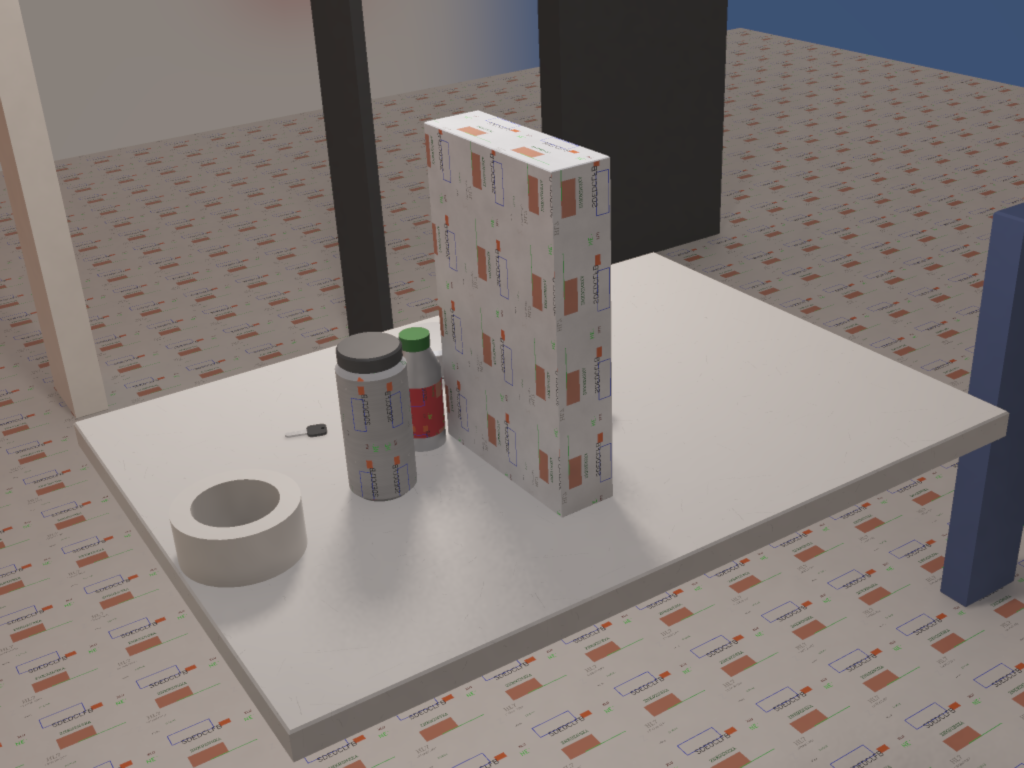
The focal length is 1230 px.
State how much farther from the camera the key near (310, 431) is than the jar near (376, 416).
My estimate is 16.5 cm.
Which of the box near (525, 303) and point (616, 404) is at the greater distance from the camera?
Point (616, 404) lies farther out.
What is the Euclidean distance between the key near (310, 431) and point (616, 404)?
Roughly 31.6 cm.
Guess how far point (674, 671) is from the lens.
It's roughly 218.6 cm from the lens.
Give the depth of point (244, 456) relative to the camera.
Its depth is about 121.5 cm.
Work out how far point (387, 432) is from the camera's viewpoint.
109.3 cm from the camera.
